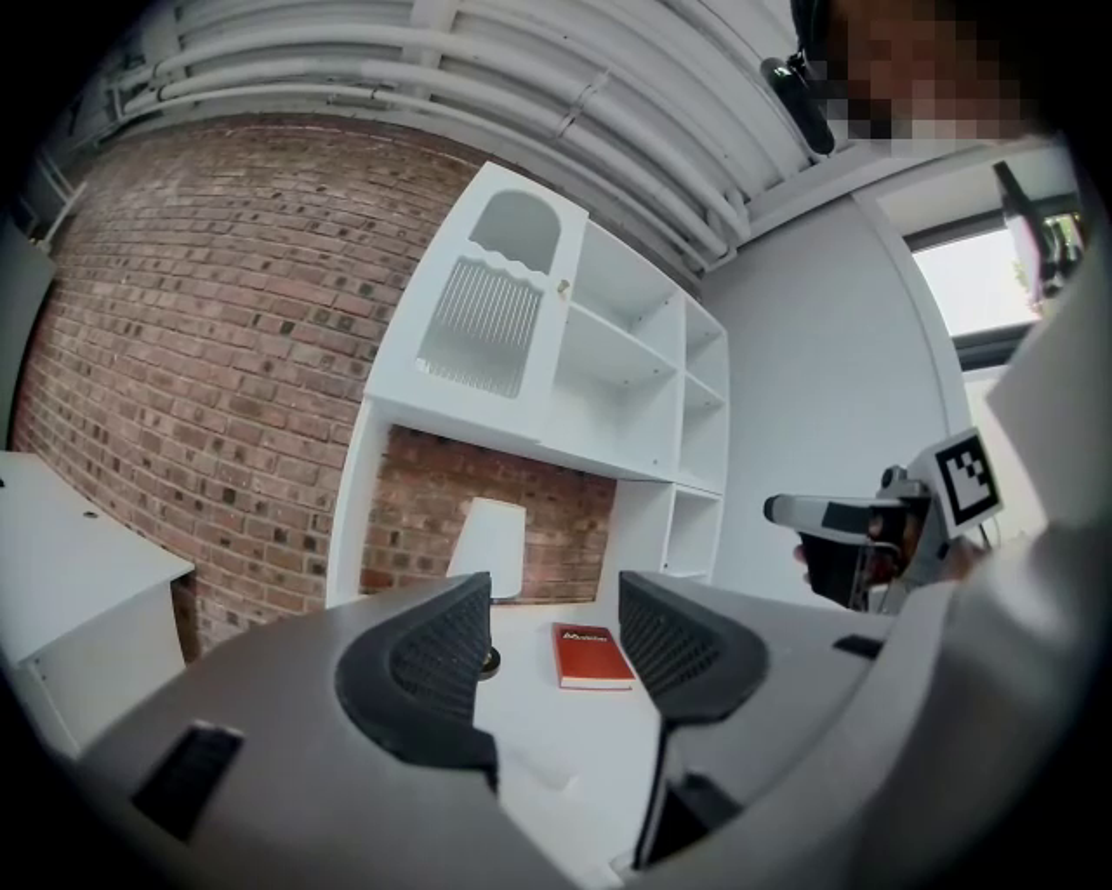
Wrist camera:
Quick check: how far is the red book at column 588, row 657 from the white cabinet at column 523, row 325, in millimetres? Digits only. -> 764
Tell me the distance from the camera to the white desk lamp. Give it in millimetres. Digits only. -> 471
